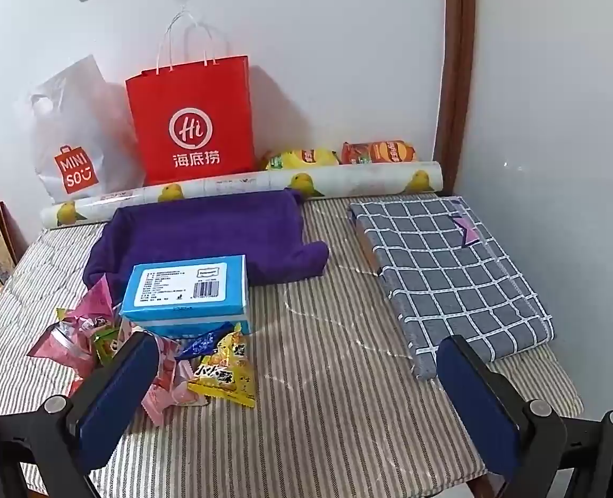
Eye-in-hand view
Find the depth of the spot at pixel (473, 472). Measure in millimetres. Return JSON.
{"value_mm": 240}
Find the depth of the spot at pixel (184, 275). Measure in millimetres. Return JSON.
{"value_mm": 384}
Find the depth of the spot at pixel (458, 479). Measure in millimetres. Return JSON.
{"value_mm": 238}
Find the depth of the spot at pixel (40, 360). Measure in millimetres. Return JSON.
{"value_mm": 322}
Find the depth of the spot at pixel (43, 137). Measure in millimetres. Return JSON.
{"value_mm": 464}
Find the depth of the spot at pixel (444, 49). Measure in millimetres. Return JSON.
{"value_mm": 617}
Checking: how far is the spot at pixel (317, 458) from my camera right now? Measure in millimetres. Return JSON.
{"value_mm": 269}
